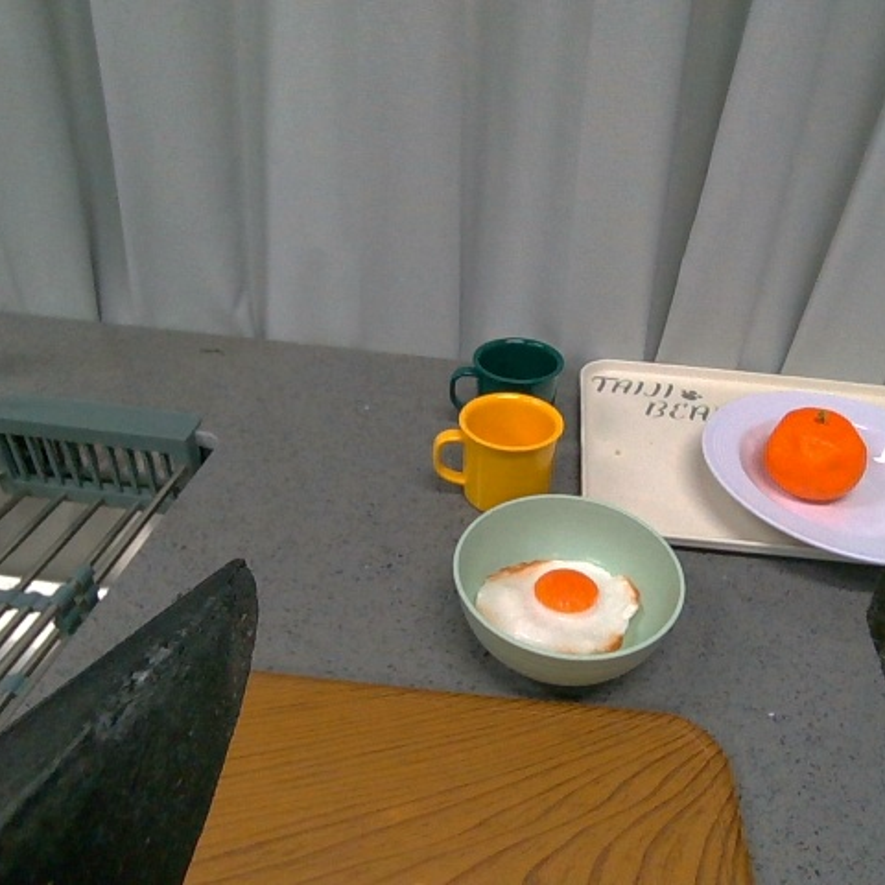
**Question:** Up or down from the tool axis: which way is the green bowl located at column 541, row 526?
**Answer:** down

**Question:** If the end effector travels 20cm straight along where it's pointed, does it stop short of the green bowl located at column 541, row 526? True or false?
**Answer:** true

